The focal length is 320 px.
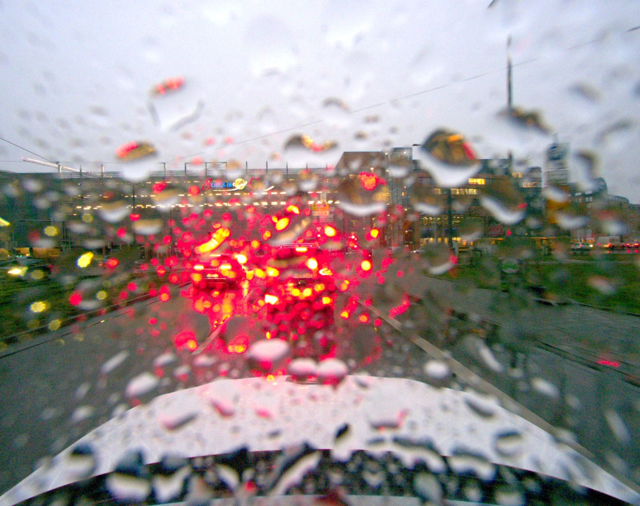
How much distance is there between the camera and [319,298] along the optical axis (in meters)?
8.20

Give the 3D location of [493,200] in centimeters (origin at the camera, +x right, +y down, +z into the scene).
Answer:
(440, -132, 848)

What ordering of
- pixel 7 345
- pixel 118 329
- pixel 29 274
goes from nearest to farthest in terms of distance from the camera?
pixel 7 345 → pixel 118 329 → pixel 29 274

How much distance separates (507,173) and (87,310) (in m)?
11.1

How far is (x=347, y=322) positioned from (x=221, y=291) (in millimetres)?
7682

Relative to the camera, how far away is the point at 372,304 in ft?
31.3

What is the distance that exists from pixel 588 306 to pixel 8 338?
11.8m

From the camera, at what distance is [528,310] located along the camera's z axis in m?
7.71

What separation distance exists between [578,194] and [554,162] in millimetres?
905

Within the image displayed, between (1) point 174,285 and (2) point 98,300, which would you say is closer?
(2) point 98,300

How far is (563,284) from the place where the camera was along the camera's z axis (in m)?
11.0

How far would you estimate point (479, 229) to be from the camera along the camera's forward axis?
8.67 m

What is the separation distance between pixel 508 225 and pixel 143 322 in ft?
29.6

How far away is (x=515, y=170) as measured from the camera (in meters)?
8.26

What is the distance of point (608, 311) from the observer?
7.41 m

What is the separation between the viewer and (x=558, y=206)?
794 centimetres

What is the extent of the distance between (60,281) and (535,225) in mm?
24101

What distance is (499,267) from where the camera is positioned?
400 inches

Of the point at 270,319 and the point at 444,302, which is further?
the point at 444,302

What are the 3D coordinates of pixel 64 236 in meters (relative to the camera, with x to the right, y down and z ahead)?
(-33.13, -2.02, 40.69)

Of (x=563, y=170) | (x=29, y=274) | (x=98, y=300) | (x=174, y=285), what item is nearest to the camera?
(x=563, y=170)

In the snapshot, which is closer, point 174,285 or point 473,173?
point 473,173

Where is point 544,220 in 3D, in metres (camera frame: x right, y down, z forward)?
(5.41, -0.78, 8.07)
